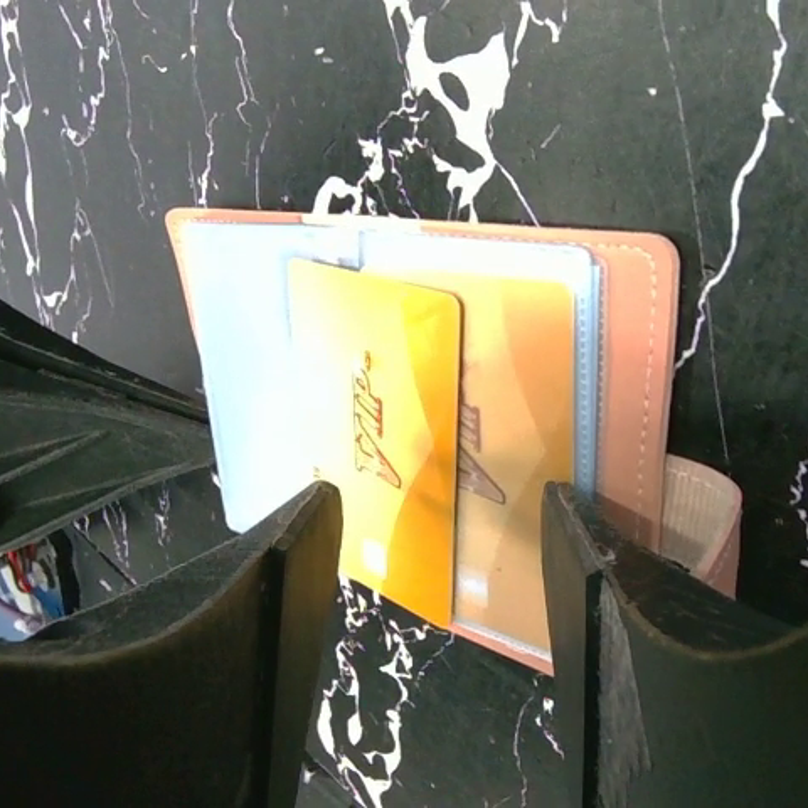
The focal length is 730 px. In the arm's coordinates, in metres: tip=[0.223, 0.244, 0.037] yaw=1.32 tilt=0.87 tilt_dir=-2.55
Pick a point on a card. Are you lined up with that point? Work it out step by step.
Card: pixel (372, 324)
Where the gripper would land if lowered vertically: (483, 475)
Error right in the image ≈ -0.030 m
Error up in the image ≈ 0.030 m
Image right, in the arm's axes = (cos(yaw), sin(yaw)) = (cos(1.32), sin(1.32)) = (0.248, 0.969)
Image up, in the arm's axes = (-sin(yaw), cos(yaw)) = (-0.969, 0.248)
Move = error right · image right + error up · image up = -0.030 · (0.248, 0.969) + 0.030 · (-0.969, 0.248) = (-0.037, -0.022) m
New position = tip + move = (0.223, 0.244) + (-0.037, -0.022) = (0.186, 0.222) m
Distance to move = √((-0.037)² + (-0.022)²) = 0.043 m
Lined up (within 0.02 m)? 0.043 ≥ 0.02, so no
